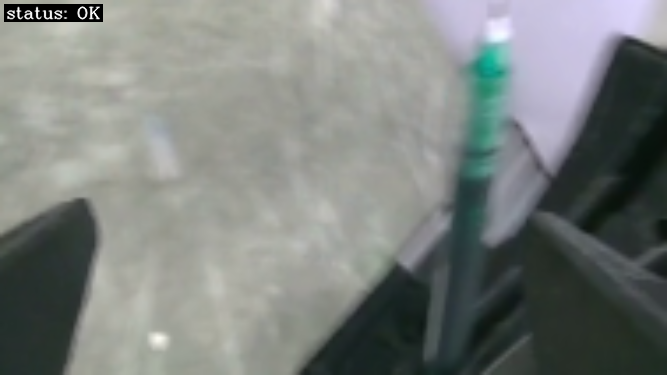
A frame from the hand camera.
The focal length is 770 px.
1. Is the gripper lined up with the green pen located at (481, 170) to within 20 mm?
no
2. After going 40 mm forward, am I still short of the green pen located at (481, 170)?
no
